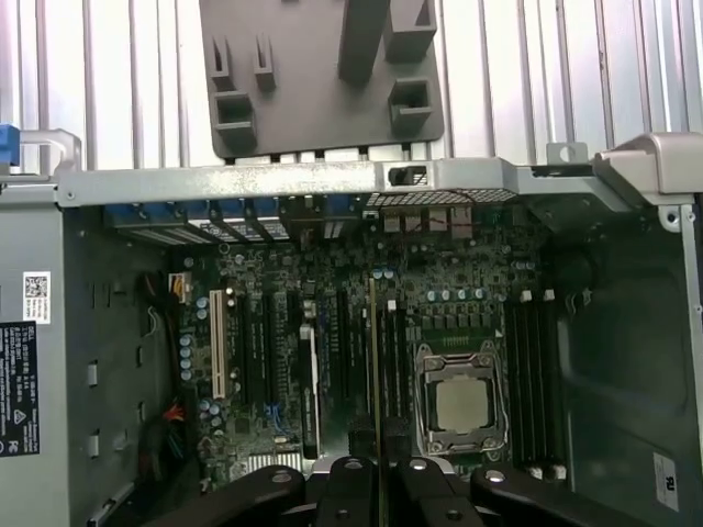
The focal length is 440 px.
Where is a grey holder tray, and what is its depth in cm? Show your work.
Pixel: (309, 74)
Endpoints: (208, 80), (435, 61)
Size in pixels = √((435 − 208)² + (80 − 61)²) = 228 px
Actual size ≈ 20.3 cm
Distance from the camera = focal length × actual size ÷ size in pixels = 440 × 20.3 ÷ 228 = 39.2 cm
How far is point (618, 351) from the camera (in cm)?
30.3
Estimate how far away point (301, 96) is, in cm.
38.5
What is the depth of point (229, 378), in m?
0.352
